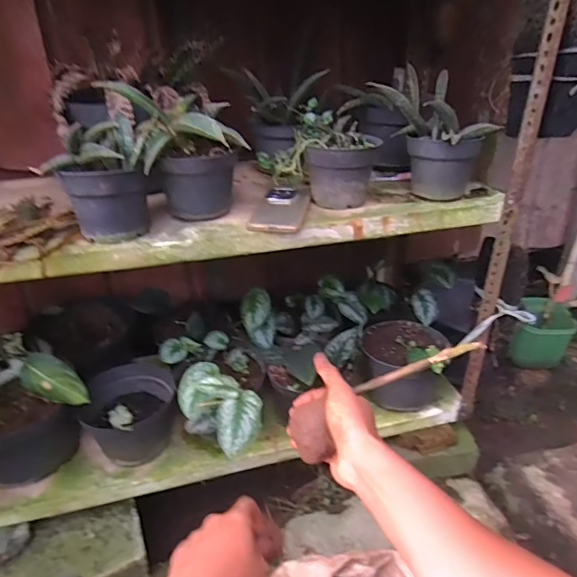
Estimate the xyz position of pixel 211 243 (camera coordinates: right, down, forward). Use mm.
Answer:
(-109, -63, 637)

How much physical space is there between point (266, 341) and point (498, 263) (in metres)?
0.458

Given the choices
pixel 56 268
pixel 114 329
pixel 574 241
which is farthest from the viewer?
pixel 574 241

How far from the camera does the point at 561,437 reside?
1291 millimetres

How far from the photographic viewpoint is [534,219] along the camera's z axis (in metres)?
1.381

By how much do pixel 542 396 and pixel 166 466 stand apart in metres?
1.063

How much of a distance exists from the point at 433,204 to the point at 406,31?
432 millimetres

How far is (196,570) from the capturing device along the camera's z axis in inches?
15.43

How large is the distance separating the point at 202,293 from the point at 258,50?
1.923 ft

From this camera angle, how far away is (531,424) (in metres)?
1.270

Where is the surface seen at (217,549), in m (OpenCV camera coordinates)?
(-0.062, 0.230, 0.400)

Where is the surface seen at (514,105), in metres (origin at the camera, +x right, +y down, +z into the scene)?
(0.345, -0.278, 0.694)

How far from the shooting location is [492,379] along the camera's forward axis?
1.260m

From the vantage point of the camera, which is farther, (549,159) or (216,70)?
(549,159)

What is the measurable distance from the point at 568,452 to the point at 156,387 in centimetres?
93.7

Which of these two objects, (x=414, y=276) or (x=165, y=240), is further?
(x=414, y=276)

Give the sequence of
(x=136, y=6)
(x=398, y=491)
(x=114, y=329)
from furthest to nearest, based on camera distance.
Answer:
(x=114, y=329), (x=136, y=6), (x=398, y=491)

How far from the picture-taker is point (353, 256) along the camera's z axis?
1197 millimetres

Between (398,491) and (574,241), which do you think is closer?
(398,491)

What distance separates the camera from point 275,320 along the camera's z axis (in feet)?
3.235

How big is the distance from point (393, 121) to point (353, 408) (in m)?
0.570

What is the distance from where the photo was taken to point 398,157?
34.47 inches

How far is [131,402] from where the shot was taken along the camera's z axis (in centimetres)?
88.2
